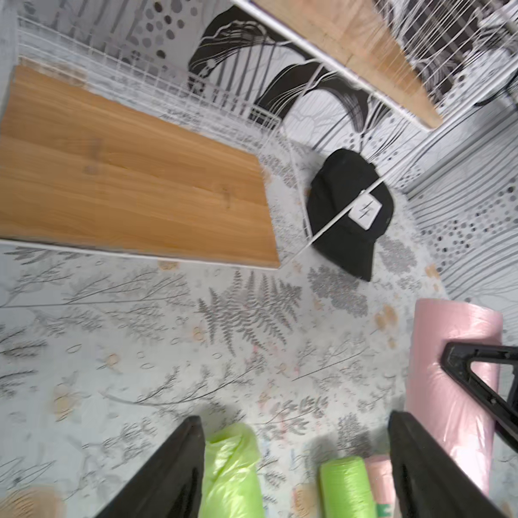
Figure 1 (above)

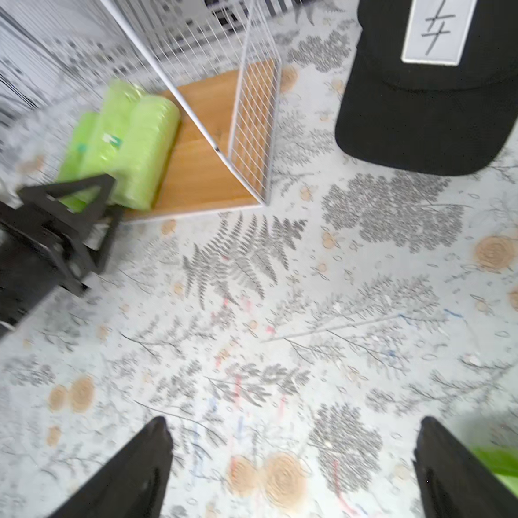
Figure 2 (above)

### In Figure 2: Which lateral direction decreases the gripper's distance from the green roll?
Left

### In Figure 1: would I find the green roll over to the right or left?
Right

